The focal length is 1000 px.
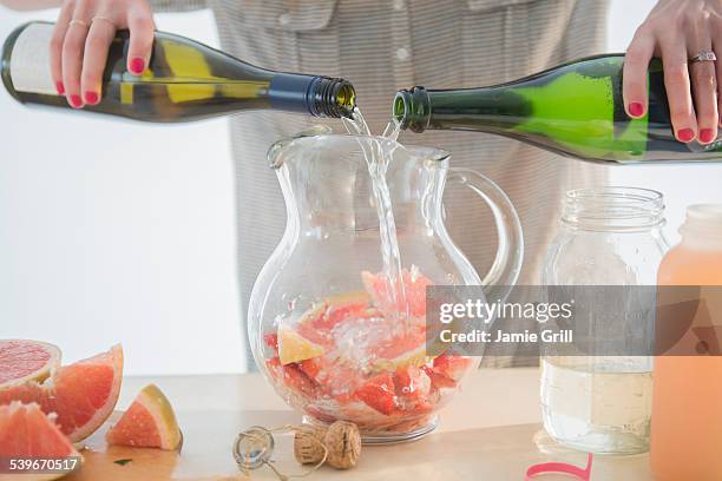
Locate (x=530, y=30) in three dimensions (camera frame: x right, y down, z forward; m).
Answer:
(0.24, -0.30, 1.43)

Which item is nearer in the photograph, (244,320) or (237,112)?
(237,112)

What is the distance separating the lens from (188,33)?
2.23 m

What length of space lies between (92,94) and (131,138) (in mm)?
1306

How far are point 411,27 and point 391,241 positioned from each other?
0.54 m

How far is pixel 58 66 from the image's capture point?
1.14 meters

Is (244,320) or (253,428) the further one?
(244,320)

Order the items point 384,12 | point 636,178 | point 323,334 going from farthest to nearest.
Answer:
point 636,178 > point 384,12 > point 323,334

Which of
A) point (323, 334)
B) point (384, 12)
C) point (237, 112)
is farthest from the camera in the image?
point (384, 12)

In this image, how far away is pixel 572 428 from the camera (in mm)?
968

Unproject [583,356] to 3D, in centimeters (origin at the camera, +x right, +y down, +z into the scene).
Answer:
(22, 11, 97)

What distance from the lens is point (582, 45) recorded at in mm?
1453

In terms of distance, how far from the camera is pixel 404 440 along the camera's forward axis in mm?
988

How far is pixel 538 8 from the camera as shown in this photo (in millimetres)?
1429

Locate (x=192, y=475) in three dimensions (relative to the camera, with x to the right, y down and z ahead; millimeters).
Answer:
(-154, 215, 913)

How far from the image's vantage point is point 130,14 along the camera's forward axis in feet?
3.62

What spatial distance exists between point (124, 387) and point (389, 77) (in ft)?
1.89

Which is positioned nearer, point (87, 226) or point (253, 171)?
point (253, 171)

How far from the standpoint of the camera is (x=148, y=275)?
2.46m

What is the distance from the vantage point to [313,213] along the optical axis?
973 mm

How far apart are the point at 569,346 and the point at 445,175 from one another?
0.21 metres

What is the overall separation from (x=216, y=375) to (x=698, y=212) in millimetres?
603

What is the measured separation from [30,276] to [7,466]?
5.51 feet
